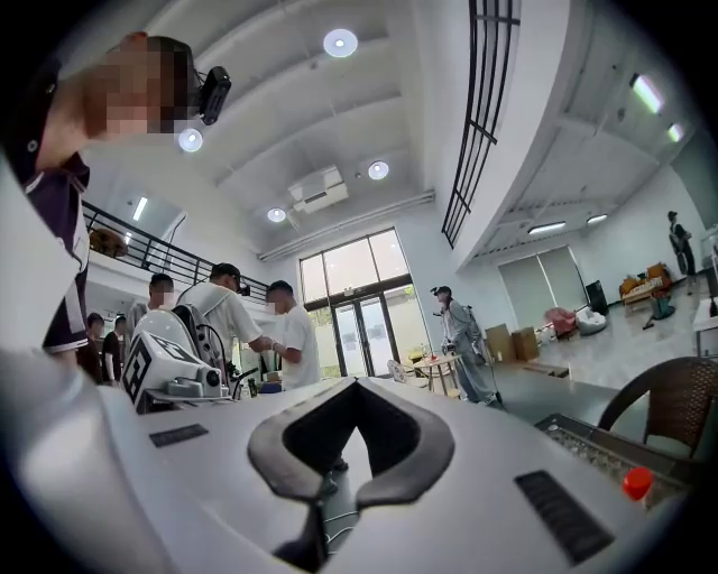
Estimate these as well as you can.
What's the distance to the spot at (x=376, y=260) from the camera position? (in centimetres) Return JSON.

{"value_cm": 487.6}

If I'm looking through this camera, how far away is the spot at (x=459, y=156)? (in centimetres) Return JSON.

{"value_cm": 222.2}

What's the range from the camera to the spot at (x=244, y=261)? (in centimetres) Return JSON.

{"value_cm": 458.7}

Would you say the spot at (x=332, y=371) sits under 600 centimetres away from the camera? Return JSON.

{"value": true}

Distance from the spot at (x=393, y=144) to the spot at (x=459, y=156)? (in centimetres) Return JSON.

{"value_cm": 229.1}

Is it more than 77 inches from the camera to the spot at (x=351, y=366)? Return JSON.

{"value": true}

